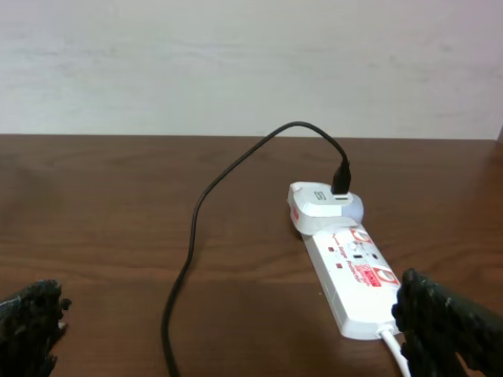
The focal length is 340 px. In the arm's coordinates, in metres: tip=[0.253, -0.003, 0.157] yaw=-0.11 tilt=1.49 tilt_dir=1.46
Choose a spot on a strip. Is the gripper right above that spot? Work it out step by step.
Strip: at (349, 266)
Going straight down, the gripper lands: below the image
Error right in the image ≈ 0.117 m
Error up in the image ≈ 0.166 m
Image right, in the arm's axes = (cos(yaw), sin(yaw)) = (cos(-0.11), sin(-0.11)) = (0.994, -0.110)
Image up, in the arm's axes = (-sin(yaw), cos(yaw)) = (0.110, 0.994)
Move = error right × image right + error up × image up = 0.117 × (0.994, -0.110) + 0.166 × (0.110, 0.994) = (0.135, 0.152) m
New position = tip + move = (0.253, -0.003) + (0.135, 0.152) = (0.388, 0.149) m
Length of the move = √(0.135² + 0.152²) = 0.203 m
Lined up (within 0.02 m)? 0.203 ≥ 0.02, so no
